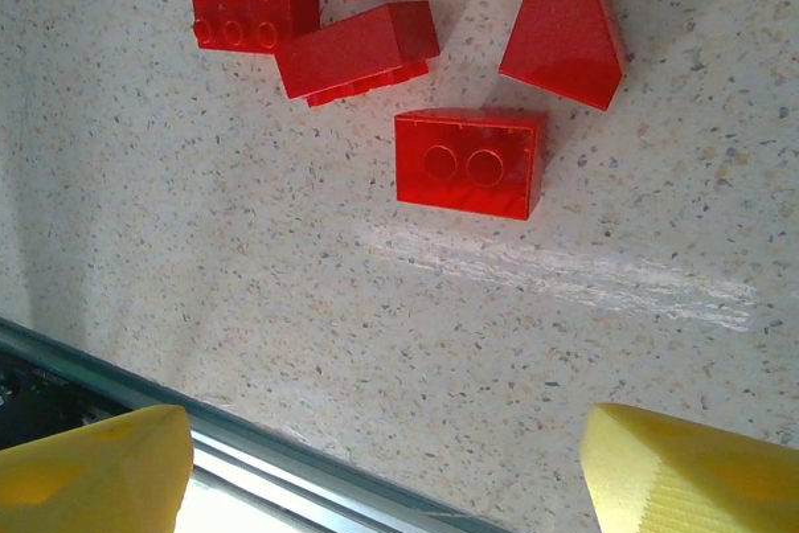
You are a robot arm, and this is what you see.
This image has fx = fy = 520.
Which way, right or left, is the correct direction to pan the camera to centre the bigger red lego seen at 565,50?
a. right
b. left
a.

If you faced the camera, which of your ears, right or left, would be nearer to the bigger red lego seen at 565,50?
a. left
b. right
a.

